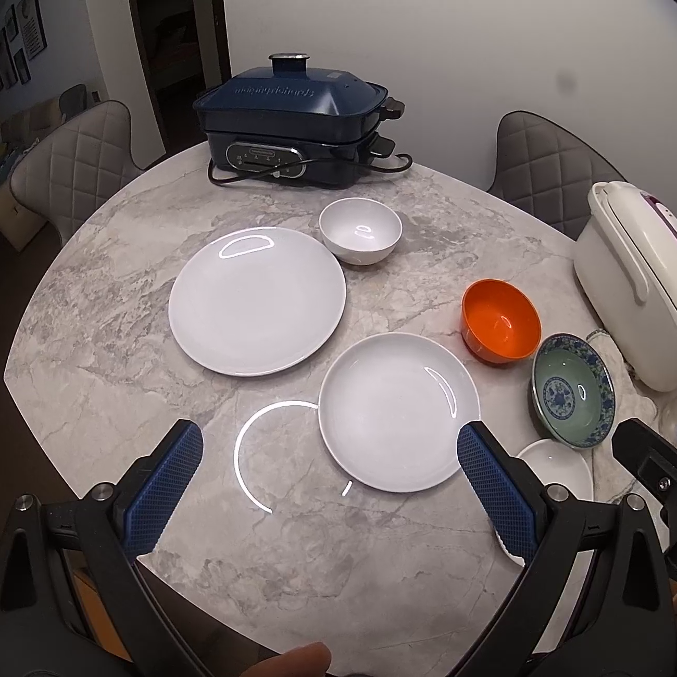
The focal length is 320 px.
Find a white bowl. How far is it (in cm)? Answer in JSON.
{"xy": [360, 229], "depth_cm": 43.9}
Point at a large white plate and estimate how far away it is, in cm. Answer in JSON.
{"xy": [256, 302], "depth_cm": 39.8}
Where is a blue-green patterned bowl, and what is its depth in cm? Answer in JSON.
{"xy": [574, 400], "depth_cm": 32.8}
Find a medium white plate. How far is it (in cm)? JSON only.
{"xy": [398, 398], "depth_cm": 34.2}
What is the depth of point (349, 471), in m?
0.287
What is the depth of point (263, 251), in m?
0.439
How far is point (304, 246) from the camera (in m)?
0.437
